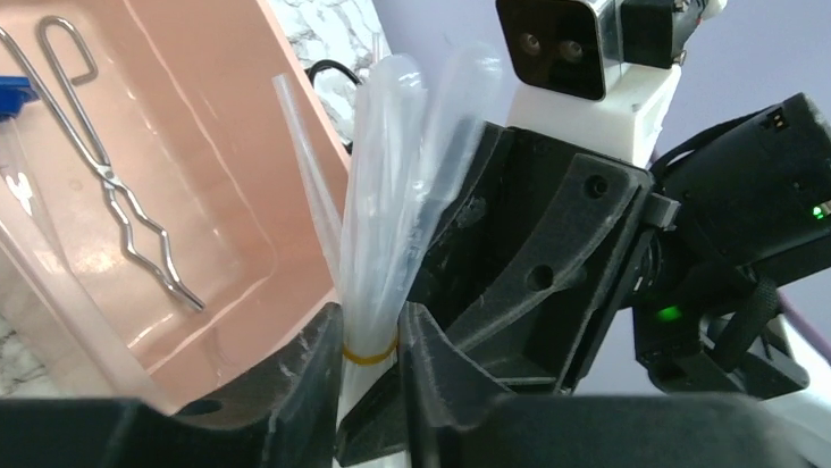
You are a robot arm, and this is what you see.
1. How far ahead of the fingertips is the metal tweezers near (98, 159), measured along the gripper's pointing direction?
19.9 centimetres
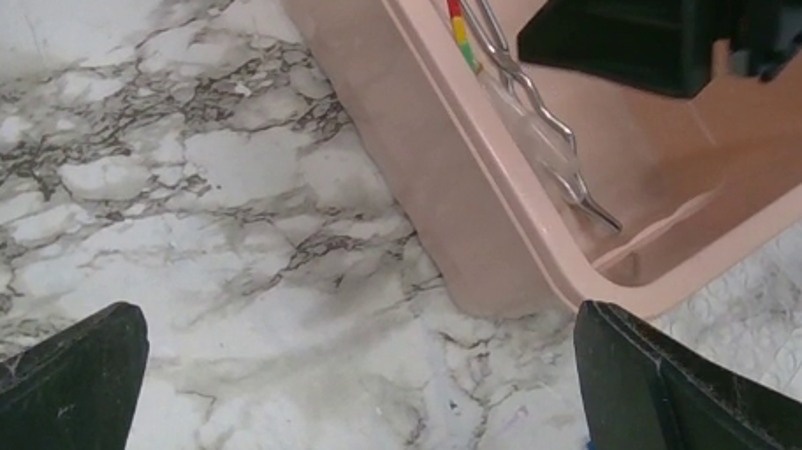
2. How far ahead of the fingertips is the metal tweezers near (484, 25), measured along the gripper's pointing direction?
30.2 centimetres
